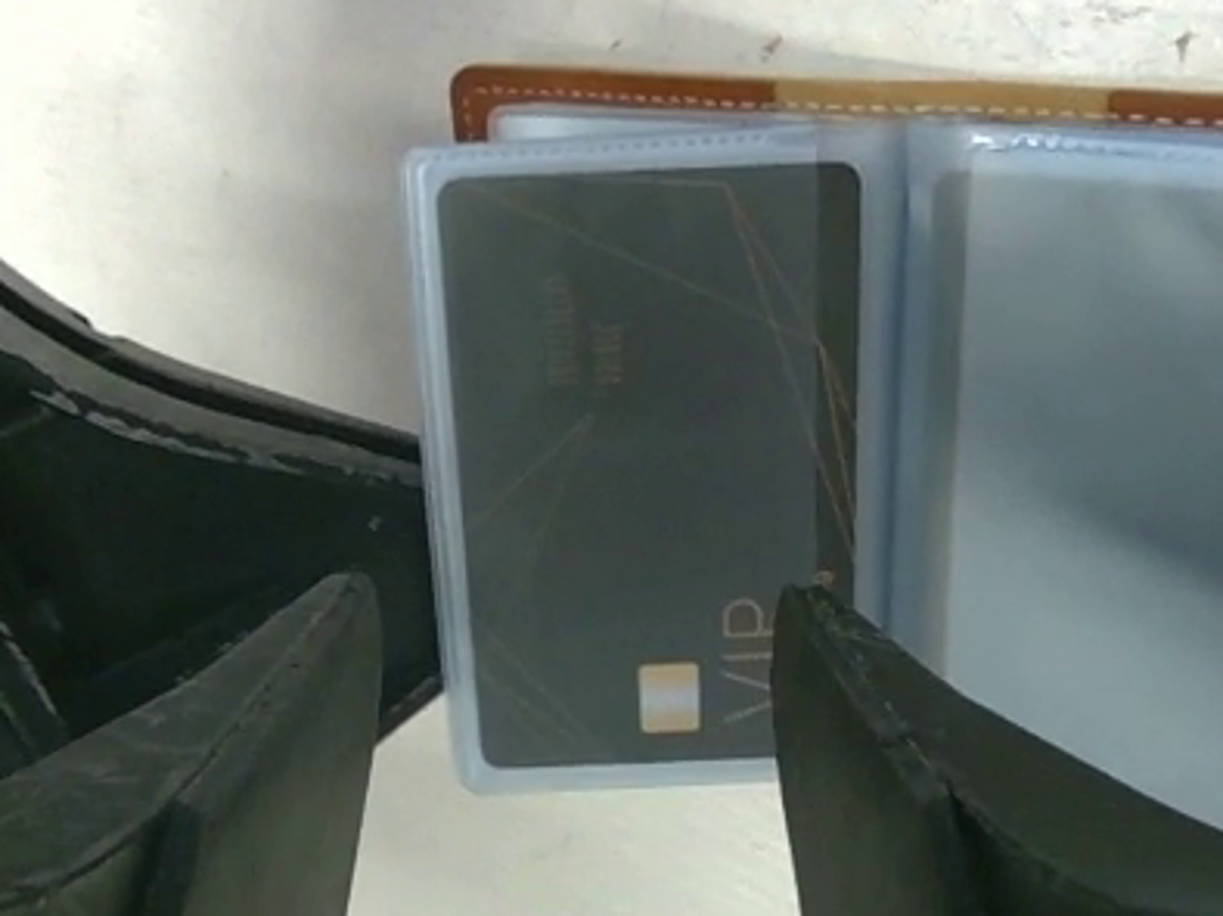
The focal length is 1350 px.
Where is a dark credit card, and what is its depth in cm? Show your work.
Location: (650, 290)
Opposite edges: (647, 173), (672, 763)
Size in pixels = √((672 - 647)² + (763 - 173)²) = 591 px
Physical size ≈ 8.2 cm
Distance = focal length · physical size / size in pixels = 1350 · 8.2 / 591 = 18.7 cm
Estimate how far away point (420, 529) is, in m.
0.186
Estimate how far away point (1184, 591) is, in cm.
16.3
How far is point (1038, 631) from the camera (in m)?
0.177
